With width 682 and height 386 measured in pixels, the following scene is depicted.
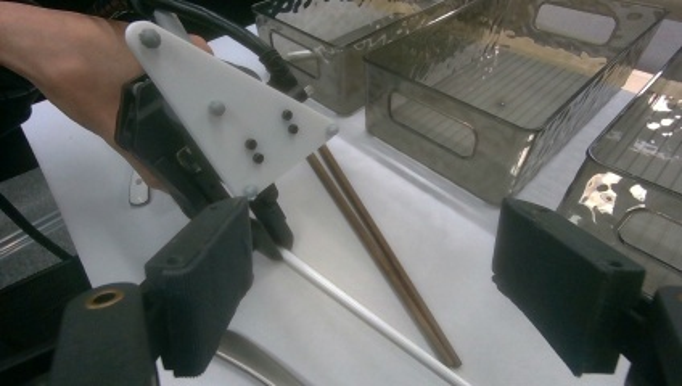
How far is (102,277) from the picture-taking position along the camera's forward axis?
9.93 inches

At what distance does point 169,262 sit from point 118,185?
0.304 meters

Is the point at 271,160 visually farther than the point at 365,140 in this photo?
No

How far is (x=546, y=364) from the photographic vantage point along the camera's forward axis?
7.71 inches

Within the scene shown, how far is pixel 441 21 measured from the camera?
1.149ft

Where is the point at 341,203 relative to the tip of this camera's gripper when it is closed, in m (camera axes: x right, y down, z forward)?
(-0.008, 0.002, 0.172)

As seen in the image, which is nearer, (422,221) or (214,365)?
(214,365)

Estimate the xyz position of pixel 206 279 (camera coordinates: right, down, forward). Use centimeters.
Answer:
(-2.7, 1.7, 7.0)

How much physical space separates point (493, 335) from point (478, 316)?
0.013m

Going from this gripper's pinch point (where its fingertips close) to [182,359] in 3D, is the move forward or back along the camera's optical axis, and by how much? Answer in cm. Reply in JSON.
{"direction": "back", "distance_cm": 4.5}

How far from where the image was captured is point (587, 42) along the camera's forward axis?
384 millimetres

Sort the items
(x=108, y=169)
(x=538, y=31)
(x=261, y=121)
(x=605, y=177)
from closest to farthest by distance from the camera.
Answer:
(x=261, y=121) < (x=605, y=177) < (x=108, y=169) < (x=538, y=31)

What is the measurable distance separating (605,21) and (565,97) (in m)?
0.088

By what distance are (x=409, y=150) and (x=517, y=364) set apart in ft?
0.593

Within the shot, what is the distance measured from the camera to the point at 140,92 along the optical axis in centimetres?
15.7

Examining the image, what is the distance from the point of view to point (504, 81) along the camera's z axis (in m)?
0.393

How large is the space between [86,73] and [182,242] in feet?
0.534

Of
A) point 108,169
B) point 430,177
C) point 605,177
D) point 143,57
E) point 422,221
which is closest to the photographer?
point 143,57

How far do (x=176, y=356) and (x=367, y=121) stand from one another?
292 millimetres

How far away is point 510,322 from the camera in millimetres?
213

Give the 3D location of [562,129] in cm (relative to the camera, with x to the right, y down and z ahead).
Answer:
(16.9, -4.9, 26.6)

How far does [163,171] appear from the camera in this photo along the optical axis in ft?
0.570

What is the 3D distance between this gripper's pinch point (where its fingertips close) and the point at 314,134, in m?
0.069

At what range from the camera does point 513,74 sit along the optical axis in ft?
1.314

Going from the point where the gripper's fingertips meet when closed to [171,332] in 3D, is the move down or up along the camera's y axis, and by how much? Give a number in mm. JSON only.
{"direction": "down", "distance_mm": 19}

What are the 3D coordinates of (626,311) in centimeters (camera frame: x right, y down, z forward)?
(5.4, 2.2, 6.5)

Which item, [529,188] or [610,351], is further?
[529,188]
